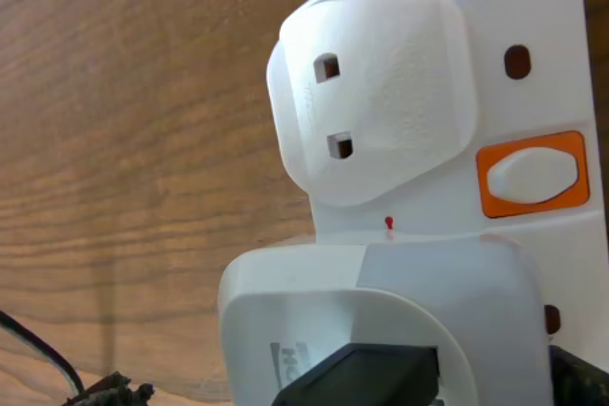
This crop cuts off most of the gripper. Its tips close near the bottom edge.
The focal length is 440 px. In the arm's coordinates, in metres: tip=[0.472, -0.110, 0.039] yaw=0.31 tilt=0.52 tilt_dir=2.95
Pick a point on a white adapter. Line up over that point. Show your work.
White adapter: at (432, 99)
Going straight down, the gripper lands at: (386, 324)
Error right in the image ≈ 0.019 m
Error up in the image ≈ 0.064 m
Image right, in the arm's axes = (cos(yaw), sin(yaw)) = (cos(0.31), sin(0.31)) = (0.952, 0.305)
Image up, in the arm's axes = (-sin(yaw), cos(yaw)) = (-0.305, 0.952)
Move = error right * image right + error up * image up = 0.019 * (0.952, 0.305) + 0.064 * (-0.305, 0.952) = (-0.001, 0.067) m
Goal = tip + move = (0.472, -0.110) + (-0.001, 0.067) = (0.471, -0.043) m
Distance to move = sqrt((-0.001)^2 + 0.067^2) = 0.067 m
Already lined up (within 0.02 m)? 0.067 >= 0.02, so no
